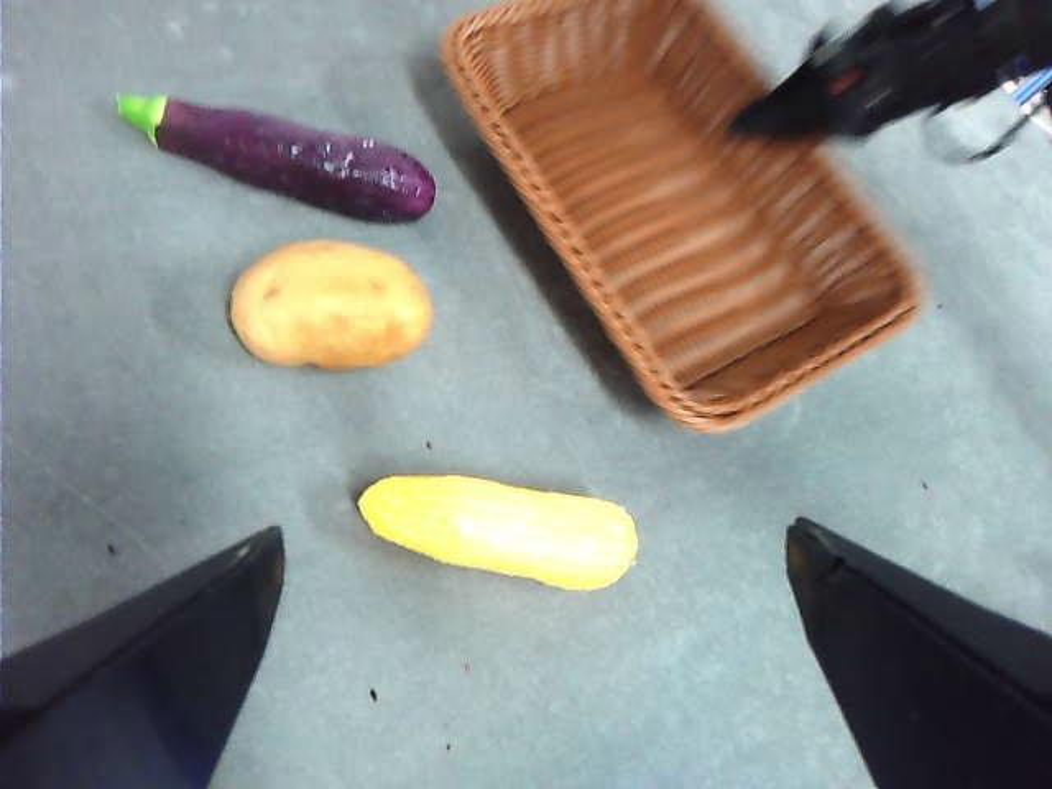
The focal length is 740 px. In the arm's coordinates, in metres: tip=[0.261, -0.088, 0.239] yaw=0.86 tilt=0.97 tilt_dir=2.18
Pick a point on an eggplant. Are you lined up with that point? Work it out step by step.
Eggplant: pixel (355, 176)
Spot straight below the gripper: (355, 739)
Gap right in the image ≈ -0.042 m
Gap up in the image ≈ 0.275 m
Image right, in the arm's axes = (cos(yaw), sin(yaw)) = (cos(0.86), sin(0.86)) = (0.652, 0.758)
Image up, in the arm's axes = (-sin(yaw), cos(yaw)) = (-0.758, 0.652)
Move = gap right × image right + gap up × image up = -0.042 × (0.652, 0.758) + 0.275 × (-0.758, 0.652) = (-0.236, 0.147) m
Goal = tip + move = (0.261, -0.088) + (-0.236, 0.147) = (0.025, 0.059) m
Length of the move = √((-0.236)² + 0.147²) = 0.278 m
Lined up (within 0.02 m)? 0.278 ≥ 0.02, so no
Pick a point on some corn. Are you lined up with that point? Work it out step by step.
Corn: pixel (564, 541)
Spot straight below the gripper: (355, 739)
Gap right in the image ≈ 0.078 m
Gap up in the image ≈ 0.081 m
Image right, in the arm's axes = (cos(yaw), sin(yaw)) = (cos(0.86), sin(0.86)) = (0.652, 0.758)
Image up, in the arm's axes = (-sin(yaw), cos(yaw)) = (-0.758, 0.652)
Move = gap right × image right + gap up × image up = 0.078 × (0.652, 0.758) + 0.081 × (-0.758, 0.652) = (-0.011, 0.112) m
Goal = tip + move = (0.261, -0.088) + (-0.011, 0.112) = (0.250, 0.024) m
Length of the move = √((-0.011)² + 0.112²) = 0.113 m
Lined up (within 0.02 m)? 0.113 ≥ 0.02, so no
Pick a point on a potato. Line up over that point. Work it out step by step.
Potato: pixel (334, 304)
Spot straight below the gripper: (355, 739)
Gap right in the image ≈ -0.041 m
Gap up in the image ≈ 0.175 m
Image right, in the arm's axes = (cos(yaw), sin(yaw)) = (cos(0.86), sin(0.86)) = (0.652, 0.758)
Image up, in the arm's axes = (-sin(yaw), cos(yaw)) = (-0.758, 0.652)
Move = gap right × image right + gap up × image up = -0.041 × (0.652, 0.758) + 0.175 × (-0.758, 0.652) = (-0.159, 0.083) m
Goal = tip + move = (0.261, -0.088) + (-0.159, 0.083) = (0.102, -0.005) m
Length of the move = √((-0.159)² + 0.083²) = 0.179 m
Already lined up (within 0.02 m)? 0.179 ≥ 0.02, so no
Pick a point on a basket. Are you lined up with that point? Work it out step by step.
Basket: pixel (729, 262)
Spot straight below the gripper: (355, 739)
Gap right in the image ≈ 0.213 m
Gap up in the image ≈ 0.310 m
Image right, in the arm's axes = (cos(yaw), sin(yaw)) = (cos(0.86), sin(0.86)) = (0.652, 0.758)
Image up, in the arm's axes = (-sin(yaw), cos(yaw)) = (-0.758, 0.652)
Move = gap right × image right + gap up × image up = 0.213 × (0.652, 0.758) + 0.310 × (-0.758, 0.652) = (-0.096, 0.364) m
Goal = tip + move = (0.261, -0.088) + (-0.096, 0.364) = (0.165, 0.276) m
Length of the move = √((-0.096)² + 0.364²) = 0.376 m
Lined up (within 0.02 m)? 0.376 ≥ 0.02, so no
